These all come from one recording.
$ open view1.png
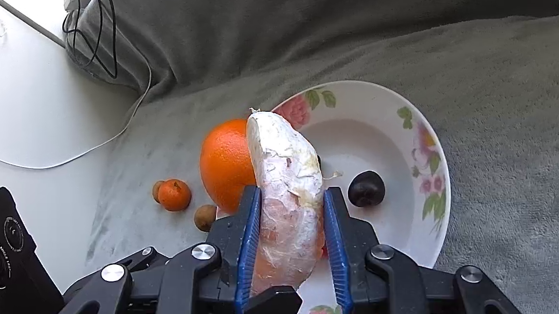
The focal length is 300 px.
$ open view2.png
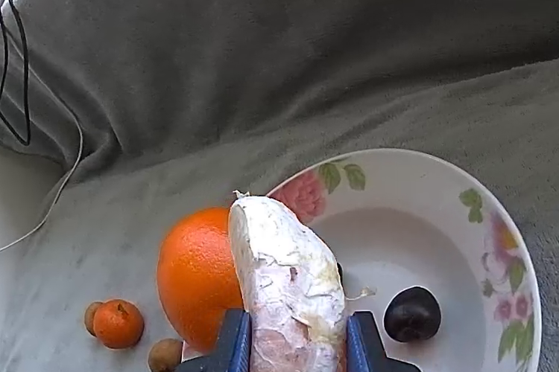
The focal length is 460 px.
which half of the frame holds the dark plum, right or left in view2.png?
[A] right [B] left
A
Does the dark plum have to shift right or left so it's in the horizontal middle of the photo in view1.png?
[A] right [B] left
B
